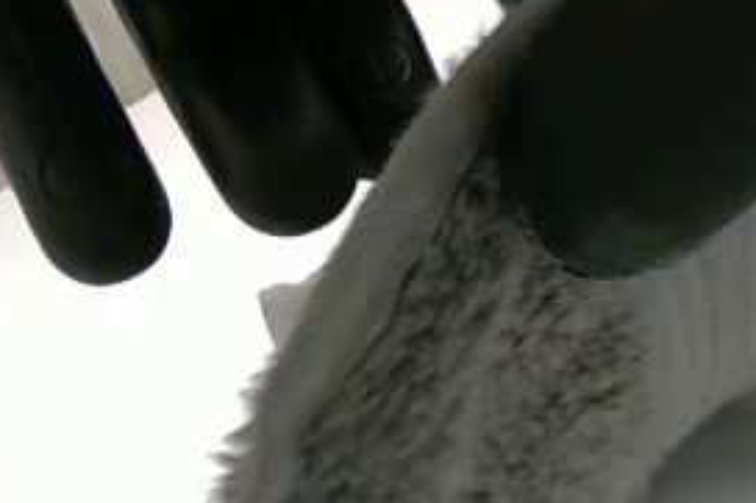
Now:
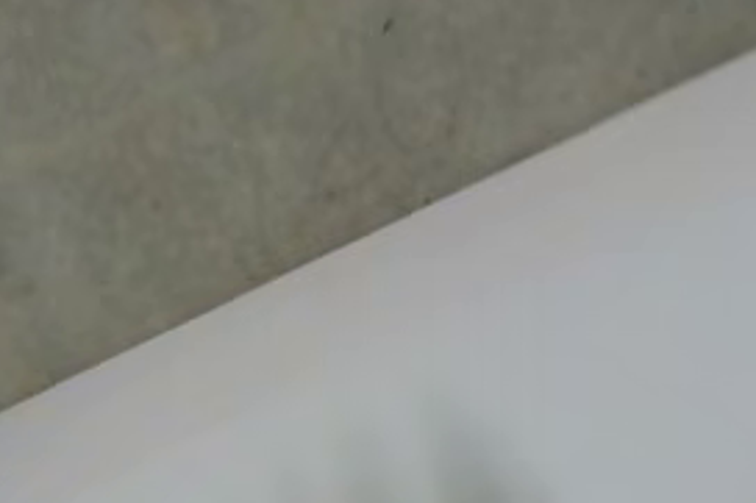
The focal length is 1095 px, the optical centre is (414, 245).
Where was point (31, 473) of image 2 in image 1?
out of view
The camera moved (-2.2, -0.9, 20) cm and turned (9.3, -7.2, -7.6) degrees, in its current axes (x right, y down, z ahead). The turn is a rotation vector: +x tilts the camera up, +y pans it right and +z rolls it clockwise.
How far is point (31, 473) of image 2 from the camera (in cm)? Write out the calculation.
Same point in image 1: out of view, so can't triangulate
Estimated depth ≈ 50.8 cm
